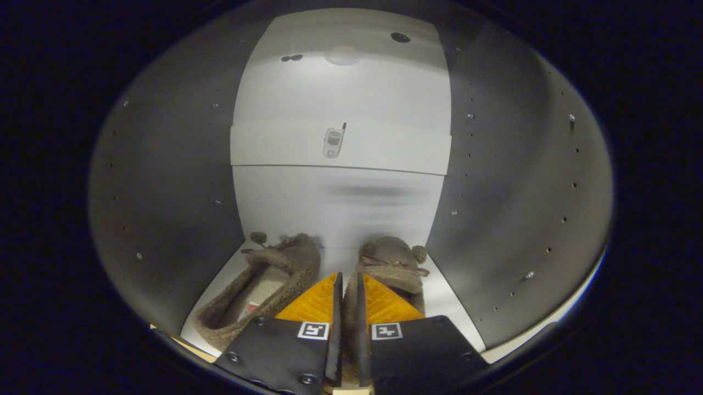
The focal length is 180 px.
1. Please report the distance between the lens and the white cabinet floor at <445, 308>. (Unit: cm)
around 17.6 centimeters
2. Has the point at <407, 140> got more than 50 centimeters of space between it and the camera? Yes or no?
no
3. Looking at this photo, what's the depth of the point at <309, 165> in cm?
around 25.3 centimeters
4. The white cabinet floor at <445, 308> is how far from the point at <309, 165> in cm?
around 29.8 centimeters
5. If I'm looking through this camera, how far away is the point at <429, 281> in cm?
around 23.3 centimeters
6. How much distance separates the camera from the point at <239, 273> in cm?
around 20.9 centimeters
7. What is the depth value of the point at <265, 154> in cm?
around 23.9 centimeters
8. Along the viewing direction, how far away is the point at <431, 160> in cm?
around 25.7 centimeters
